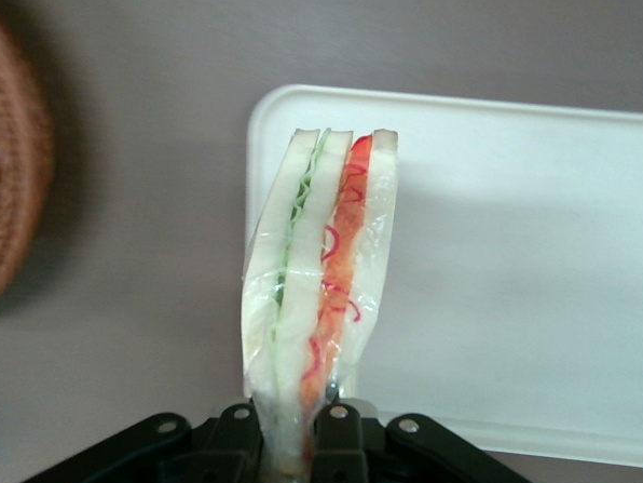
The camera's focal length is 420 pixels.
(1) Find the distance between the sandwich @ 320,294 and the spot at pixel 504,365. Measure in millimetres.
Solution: Best guess: 240 mm.
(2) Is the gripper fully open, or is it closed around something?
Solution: The gripper is closed around an object held between its jaws.
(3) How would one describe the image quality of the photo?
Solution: The image is somewhat soft and grainy, with muted lighting.
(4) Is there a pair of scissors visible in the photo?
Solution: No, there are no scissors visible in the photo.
